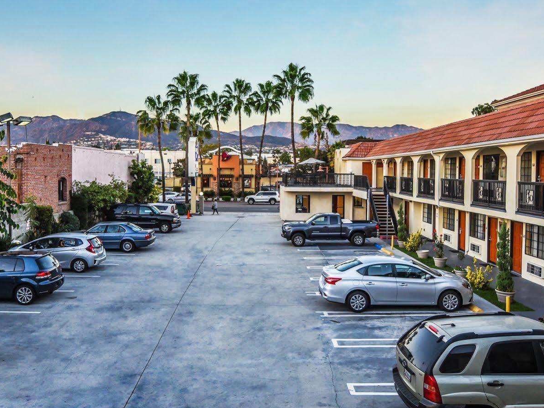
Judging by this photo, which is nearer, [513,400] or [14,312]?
[513,400]

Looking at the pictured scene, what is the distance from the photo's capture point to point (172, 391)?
9679 millimetres

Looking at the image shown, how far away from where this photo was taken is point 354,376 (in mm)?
10640

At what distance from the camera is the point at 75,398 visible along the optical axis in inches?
364

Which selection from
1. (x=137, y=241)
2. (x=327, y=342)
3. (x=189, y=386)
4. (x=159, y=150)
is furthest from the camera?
(x=159, y=150)

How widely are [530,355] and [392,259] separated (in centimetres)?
816

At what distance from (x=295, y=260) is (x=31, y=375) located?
1507 cm

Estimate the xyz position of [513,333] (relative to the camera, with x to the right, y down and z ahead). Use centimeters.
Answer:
(342, 184, 826)

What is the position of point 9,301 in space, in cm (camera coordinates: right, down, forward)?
(-795, 297, 1613)

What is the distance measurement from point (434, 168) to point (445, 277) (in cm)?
1364

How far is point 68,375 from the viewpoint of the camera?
10.3 m

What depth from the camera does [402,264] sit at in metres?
15.9

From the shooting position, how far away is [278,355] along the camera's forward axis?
11.8 m

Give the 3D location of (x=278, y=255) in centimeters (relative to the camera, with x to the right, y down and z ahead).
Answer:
(25, 237, 2557)

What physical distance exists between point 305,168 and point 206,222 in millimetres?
29601

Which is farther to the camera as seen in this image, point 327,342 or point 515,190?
point 515,190

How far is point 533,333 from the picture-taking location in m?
8.38

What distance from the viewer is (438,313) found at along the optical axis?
51.6 ft

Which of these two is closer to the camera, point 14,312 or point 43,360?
point 43,360

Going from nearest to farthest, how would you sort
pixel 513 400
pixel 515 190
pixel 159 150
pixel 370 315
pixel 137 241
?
pixel 513 400 → pixel 370 315 → pixel 515 190 → pixel 137 241 → pixel 159 150

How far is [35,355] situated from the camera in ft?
37.5

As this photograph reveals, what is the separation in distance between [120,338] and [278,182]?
1381 inches

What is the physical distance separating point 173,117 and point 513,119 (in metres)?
39.3
